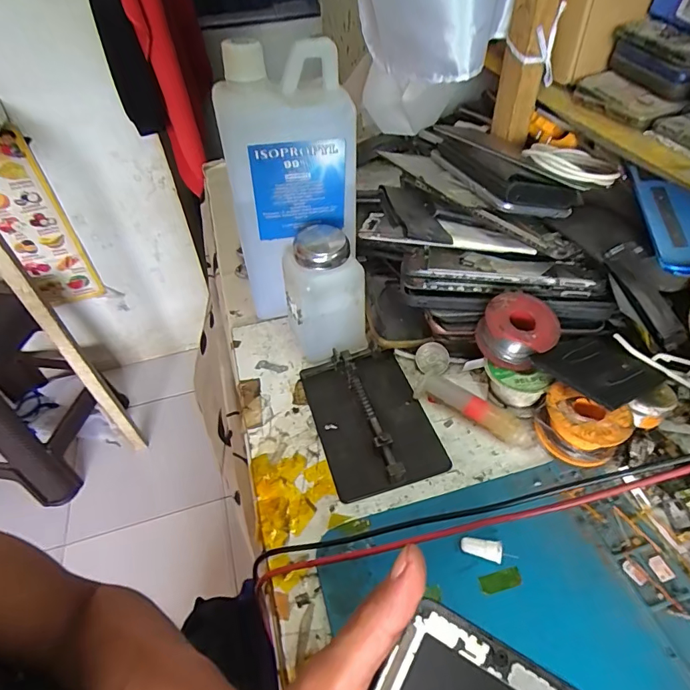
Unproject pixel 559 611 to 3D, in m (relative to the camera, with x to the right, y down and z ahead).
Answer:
(0.117, 0.145, 0.246)

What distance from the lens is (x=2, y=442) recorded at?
1.145 m

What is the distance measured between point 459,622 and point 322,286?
0.222 m

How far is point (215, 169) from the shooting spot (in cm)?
66.3

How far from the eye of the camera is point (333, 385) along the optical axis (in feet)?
1.180

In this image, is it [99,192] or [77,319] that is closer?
[99,192]

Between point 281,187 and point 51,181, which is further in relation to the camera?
point 51,181

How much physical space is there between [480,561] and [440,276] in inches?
7.96

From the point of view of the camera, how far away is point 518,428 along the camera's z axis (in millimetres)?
309

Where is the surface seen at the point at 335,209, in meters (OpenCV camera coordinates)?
(-0.007, -0.105, 0.351)

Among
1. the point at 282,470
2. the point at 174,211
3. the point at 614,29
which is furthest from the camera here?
the point at 174,211

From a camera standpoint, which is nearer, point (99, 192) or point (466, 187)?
point (466, 187)

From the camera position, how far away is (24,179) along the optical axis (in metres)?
1.207

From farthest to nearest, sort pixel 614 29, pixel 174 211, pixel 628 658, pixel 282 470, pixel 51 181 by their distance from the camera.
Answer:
pixel 174 211 > pixel 51 181 > pixel 614 29 > pixel 282 470 > pixel 628 658

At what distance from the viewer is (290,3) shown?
1678 mm

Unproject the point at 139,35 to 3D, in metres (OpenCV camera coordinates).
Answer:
(-0.557, -0.839, 1.222)

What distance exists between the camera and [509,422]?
31.2 centimetres

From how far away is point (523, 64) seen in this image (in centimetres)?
37.8

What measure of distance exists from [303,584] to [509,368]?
20.1 centimetres

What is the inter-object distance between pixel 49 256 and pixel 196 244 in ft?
1.373

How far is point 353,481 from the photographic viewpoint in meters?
0.300

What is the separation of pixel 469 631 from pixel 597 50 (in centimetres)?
42.1

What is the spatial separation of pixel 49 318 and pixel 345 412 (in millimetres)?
971
